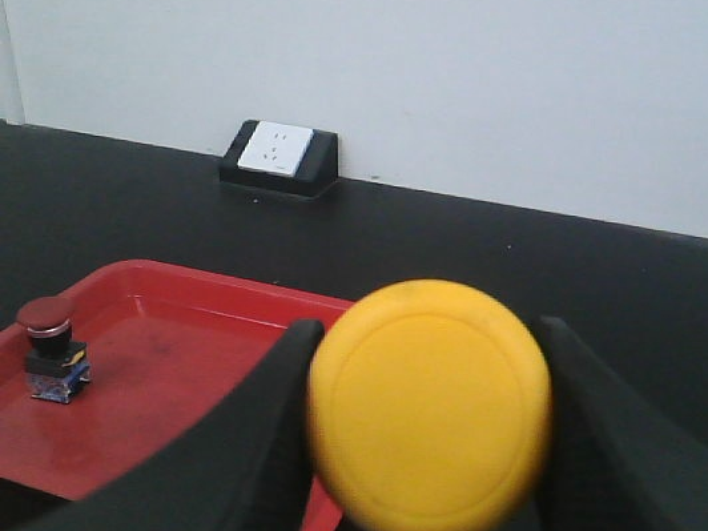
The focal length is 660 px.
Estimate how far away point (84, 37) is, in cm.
102.9
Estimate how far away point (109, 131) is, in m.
1.086
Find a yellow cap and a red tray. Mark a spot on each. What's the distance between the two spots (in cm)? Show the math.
Yellow cap: pixel (430, 383), depth ≈ 9.4 cm
Red tray: pixel (176, 334), depth ≈ 60.5 cm
Difference across the image ≈ 24.6 cm
Depth difference = 60.5 - 9.4 = 51.1 cm
Straight-line distance = √(difference across the image² + depth difference²) = √(24.6² + 51.1²) = 56.7 cm
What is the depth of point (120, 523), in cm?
6.6
